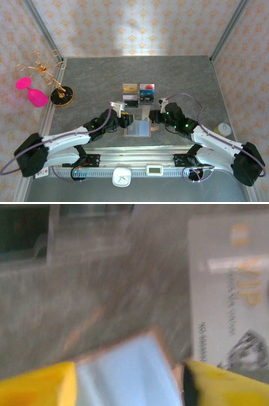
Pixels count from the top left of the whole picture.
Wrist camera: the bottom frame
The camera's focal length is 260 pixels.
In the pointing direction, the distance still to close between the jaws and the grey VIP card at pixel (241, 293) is 0.055 m.
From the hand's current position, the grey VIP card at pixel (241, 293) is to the right.
